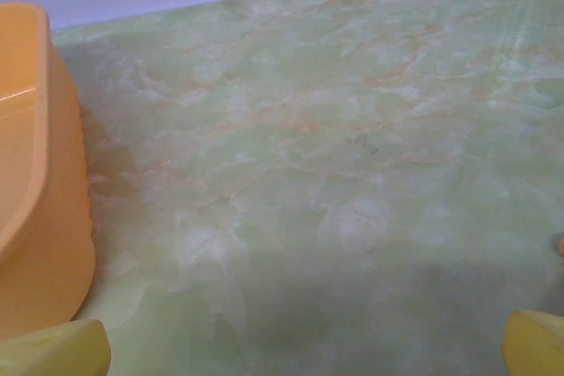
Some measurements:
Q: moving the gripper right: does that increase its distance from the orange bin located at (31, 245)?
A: yes
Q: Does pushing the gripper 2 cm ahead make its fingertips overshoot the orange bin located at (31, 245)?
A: no
